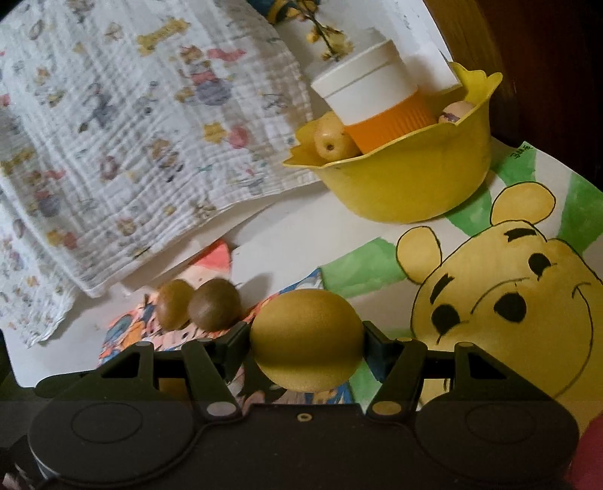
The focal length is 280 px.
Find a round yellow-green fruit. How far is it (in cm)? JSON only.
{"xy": [307, 339], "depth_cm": 11.2}
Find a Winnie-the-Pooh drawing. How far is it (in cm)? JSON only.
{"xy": [508, 302], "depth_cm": 14.6}
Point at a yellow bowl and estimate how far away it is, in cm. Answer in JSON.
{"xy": [411, 184], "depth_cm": 18.9}
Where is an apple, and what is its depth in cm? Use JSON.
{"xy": [331, 139], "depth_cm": 25.7}
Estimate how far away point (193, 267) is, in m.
0.429
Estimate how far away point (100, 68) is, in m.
0.222
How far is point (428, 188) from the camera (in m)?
0.191
